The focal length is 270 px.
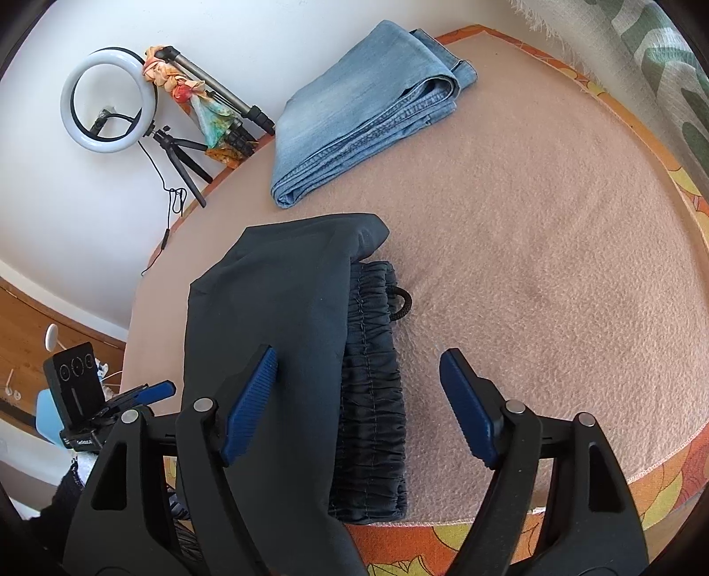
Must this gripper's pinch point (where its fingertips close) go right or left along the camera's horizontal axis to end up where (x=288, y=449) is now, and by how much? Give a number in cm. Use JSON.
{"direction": "left", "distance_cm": 3.3}

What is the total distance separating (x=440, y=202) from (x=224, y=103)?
444mm

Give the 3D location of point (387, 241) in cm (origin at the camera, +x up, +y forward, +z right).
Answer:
(3.0, 20.4, 2.5)

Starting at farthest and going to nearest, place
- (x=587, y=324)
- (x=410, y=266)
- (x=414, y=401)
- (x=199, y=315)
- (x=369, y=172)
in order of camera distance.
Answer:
(x=369, y=172) > (x=199, y=315) > (x=410, y=266) > (x=414, y=401) > (x=587, y=324)

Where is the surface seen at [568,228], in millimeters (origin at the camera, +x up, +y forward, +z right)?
(33, 130, 133)

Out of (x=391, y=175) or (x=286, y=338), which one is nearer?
(x=286, y=338)

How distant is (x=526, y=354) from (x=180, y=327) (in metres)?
0.445

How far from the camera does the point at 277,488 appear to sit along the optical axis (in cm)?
10.4

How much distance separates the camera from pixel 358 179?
0.254m

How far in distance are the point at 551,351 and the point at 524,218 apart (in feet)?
0.283

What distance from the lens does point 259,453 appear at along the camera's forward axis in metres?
0.116

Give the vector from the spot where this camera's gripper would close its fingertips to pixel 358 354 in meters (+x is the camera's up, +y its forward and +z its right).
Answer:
(-0.002, 0.011, 0.000)

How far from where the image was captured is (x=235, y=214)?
0.392m

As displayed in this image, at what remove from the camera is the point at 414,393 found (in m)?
0.148

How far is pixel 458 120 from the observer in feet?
0.705

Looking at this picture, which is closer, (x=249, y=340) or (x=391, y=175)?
(x=249, y=340)

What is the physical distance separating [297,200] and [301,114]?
14.7 cm

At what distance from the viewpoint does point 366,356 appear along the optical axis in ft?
0.454

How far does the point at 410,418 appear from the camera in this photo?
0.143m

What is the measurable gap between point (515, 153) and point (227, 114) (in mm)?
460

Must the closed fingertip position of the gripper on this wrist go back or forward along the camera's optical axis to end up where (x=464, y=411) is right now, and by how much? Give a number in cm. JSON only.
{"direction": "back", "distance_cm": 4.9}

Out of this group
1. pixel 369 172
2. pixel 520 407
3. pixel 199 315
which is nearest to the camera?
pixel 520 407

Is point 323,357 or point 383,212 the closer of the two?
point 323,357

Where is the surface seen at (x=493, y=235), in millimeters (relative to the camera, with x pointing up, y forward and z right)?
(30, 158, 89)

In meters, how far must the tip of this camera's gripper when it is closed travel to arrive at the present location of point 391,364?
0.018

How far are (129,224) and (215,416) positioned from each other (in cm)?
95.7

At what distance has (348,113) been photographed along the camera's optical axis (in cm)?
26.3
